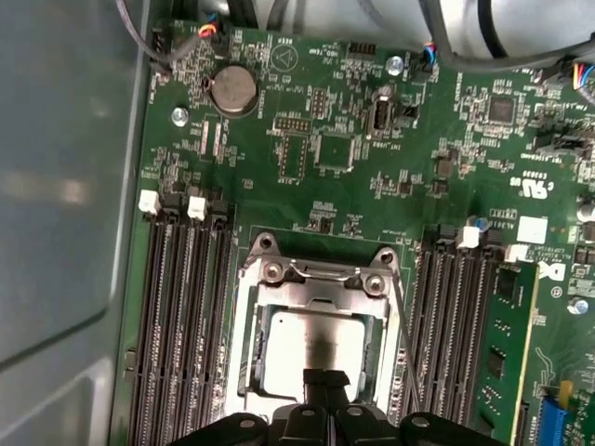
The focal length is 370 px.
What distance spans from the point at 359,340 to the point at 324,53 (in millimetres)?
130

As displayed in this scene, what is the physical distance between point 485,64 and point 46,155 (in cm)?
17.3

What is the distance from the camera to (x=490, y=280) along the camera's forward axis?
16.3 centimetres

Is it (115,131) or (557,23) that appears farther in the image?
(557,23)

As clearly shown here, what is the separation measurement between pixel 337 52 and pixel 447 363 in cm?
15.1

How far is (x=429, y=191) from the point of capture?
168 mm

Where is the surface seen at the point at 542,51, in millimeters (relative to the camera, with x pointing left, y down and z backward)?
(-120, -87, -178)

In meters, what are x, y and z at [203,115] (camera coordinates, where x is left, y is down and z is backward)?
(0.043, -0.051, -0.167)

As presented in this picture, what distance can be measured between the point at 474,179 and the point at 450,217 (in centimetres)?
2.1

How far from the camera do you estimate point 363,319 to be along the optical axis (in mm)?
165

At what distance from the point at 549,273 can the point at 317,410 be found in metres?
0.132

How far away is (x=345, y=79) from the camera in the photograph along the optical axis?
0.547ft

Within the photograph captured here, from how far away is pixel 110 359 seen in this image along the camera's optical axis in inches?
6.59

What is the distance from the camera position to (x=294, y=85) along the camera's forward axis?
16.7 cm

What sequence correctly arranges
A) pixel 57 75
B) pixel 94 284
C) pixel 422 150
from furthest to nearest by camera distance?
1. pixel 422 150
2. pixel 94 284
3. pixel 57 75

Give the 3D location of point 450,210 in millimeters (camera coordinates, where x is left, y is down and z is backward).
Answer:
(-70, -8, -169)

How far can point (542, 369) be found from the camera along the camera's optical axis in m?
0.171

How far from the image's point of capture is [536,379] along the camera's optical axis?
0.562 feet

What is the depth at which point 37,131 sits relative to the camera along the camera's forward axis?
0.106 metres

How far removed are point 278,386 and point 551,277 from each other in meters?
0.136

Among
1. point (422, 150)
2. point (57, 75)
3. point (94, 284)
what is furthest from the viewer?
point (422, 150)

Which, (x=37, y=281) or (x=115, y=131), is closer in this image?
(x=37, y=281)

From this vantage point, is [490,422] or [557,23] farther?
[557,23]
